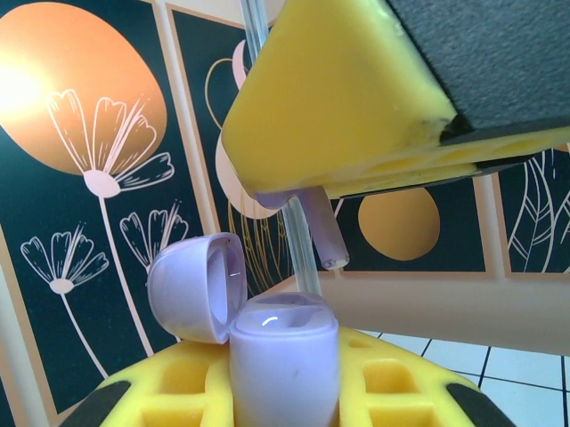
The 3D distance between the lilac earbud located at [323, 234] and the spot at pixel [478, 120] comes to 1.5 in.
The 3D distance between the spot at pixel [528, 191] and the spot at pixel [156, 376] comes to 27.6 in.
The 3D distance between the spot at pixel [505, 197] and the lilac charging case located at [285, 374] comes to 27.4 in.
The 3D distance between the spot at pixel [17, 320] and the spot at pixel [397, 379] comes to 21.0 in.
Along the viewing axis, the spot at pixel [20, 65] lies beyond the spot at pixel [397, 379] by 15.9 in.
The distance between the lens and the lilac charging case located at [285, 374] is 2.2 in.
The nearer to the camera, of the spot at pixel [17, 320] and the lilac earbud located at [323, 234], is the lilac earbud located at [323, 234].
